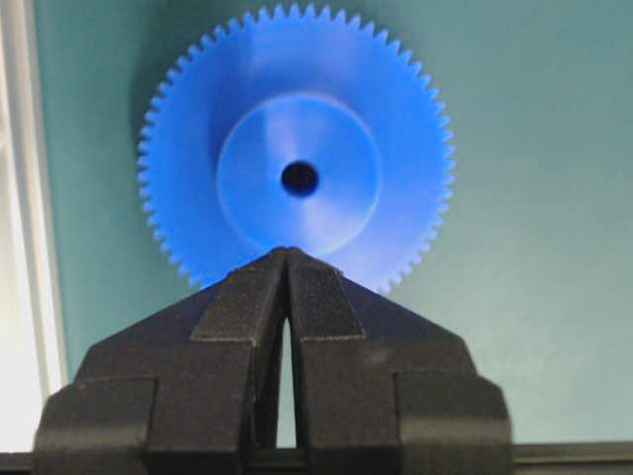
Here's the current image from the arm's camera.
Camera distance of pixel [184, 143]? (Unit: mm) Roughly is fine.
202 mm
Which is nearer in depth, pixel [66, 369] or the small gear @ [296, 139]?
The small gear @ [296, 139]
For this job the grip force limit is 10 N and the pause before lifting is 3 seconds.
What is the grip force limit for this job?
The grip force limit is 10 N.
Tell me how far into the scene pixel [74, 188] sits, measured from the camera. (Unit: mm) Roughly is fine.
219 mm
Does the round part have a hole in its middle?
Yes, there is a dark round hole at its centre.
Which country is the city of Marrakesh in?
Marrakesh is in Morocco.
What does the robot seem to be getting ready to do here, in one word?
Grasping
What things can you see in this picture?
A blue gear, black gripper fingers, a green surface and a pale strip
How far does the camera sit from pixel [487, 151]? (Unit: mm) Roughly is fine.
224 mm
